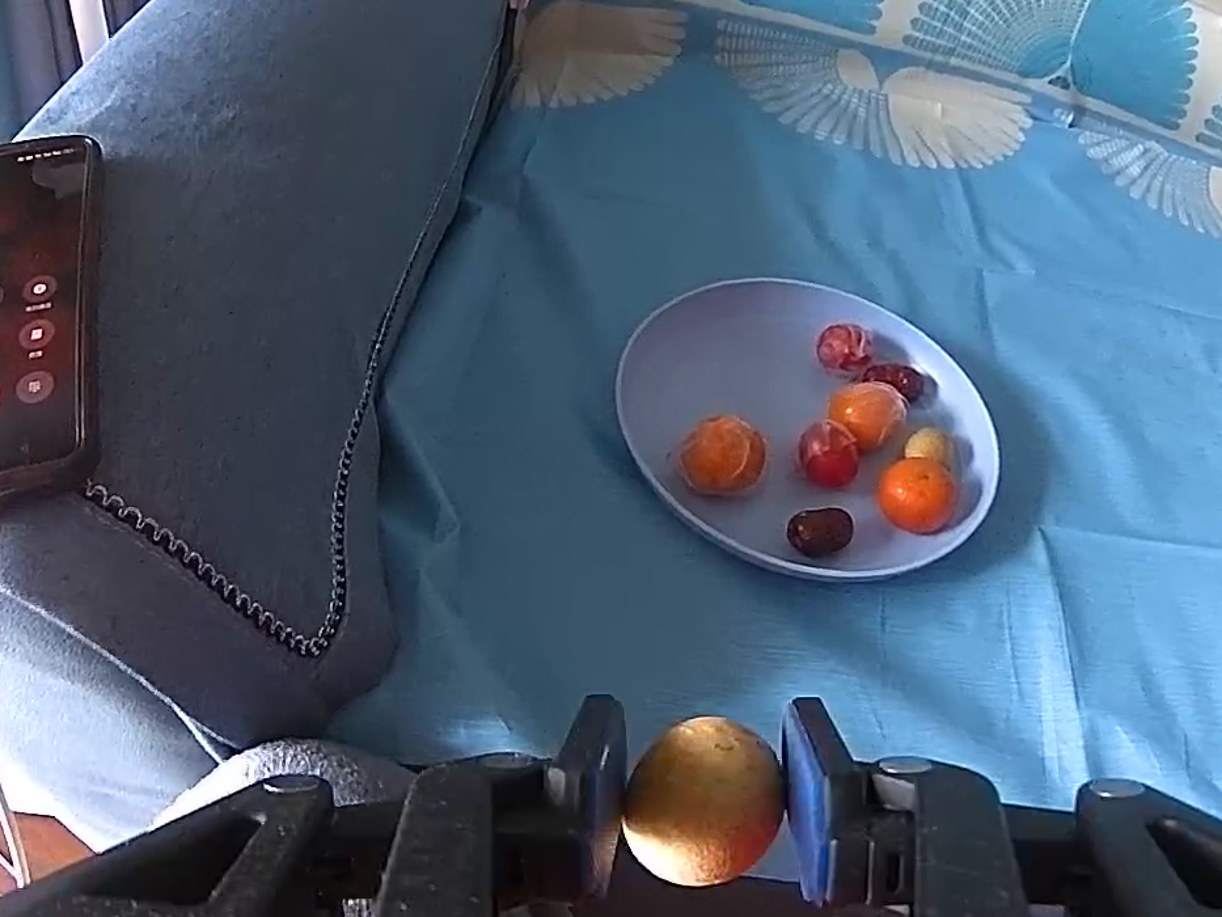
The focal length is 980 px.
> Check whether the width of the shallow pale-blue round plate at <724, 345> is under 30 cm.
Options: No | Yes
Yes
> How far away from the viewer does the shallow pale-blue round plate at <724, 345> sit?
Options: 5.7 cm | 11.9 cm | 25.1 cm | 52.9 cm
52.9 cm
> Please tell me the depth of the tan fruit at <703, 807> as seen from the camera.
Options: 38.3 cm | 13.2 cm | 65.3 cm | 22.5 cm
13.2 cm
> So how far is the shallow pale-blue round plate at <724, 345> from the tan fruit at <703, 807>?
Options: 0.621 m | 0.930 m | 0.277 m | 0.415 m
0.415 m
